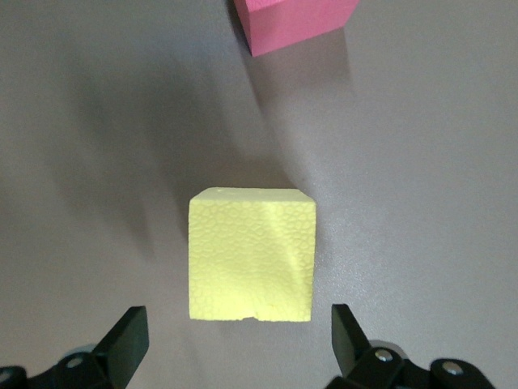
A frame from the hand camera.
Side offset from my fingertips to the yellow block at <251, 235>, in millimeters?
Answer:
Right by 6 mm
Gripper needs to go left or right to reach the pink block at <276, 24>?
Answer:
Right
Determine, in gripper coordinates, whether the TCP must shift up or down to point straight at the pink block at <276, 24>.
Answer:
Up
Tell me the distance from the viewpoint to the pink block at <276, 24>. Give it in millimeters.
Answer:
Roughly 160 mm
